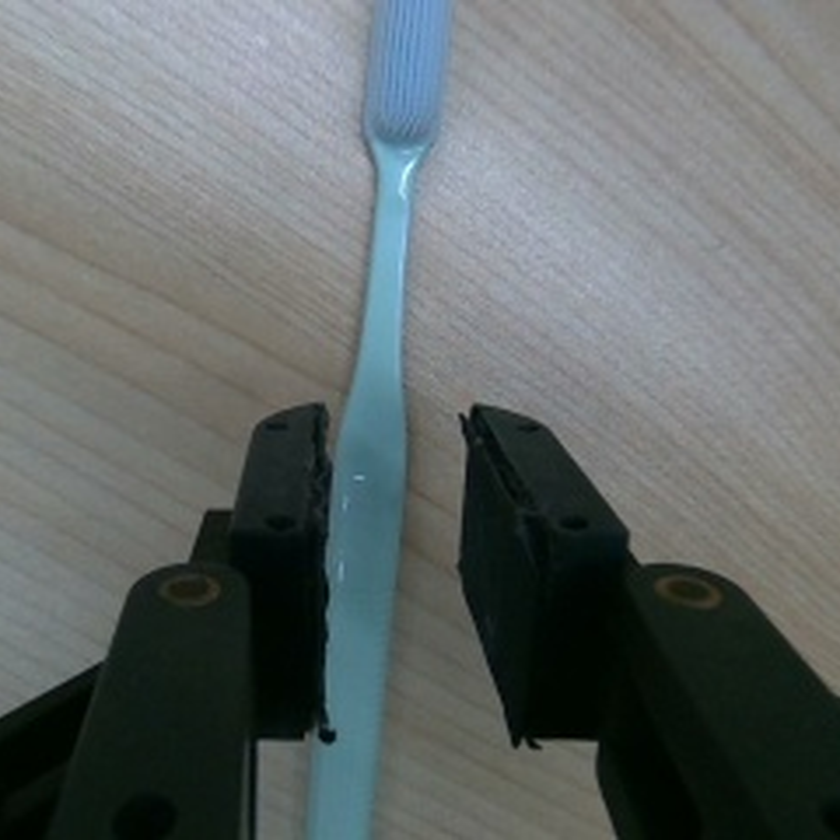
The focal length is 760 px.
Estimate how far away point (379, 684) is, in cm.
14.3
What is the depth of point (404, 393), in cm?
13.4
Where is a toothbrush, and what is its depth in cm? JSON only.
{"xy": [351, 761], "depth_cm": 14.6}
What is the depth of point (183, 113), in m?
0.124
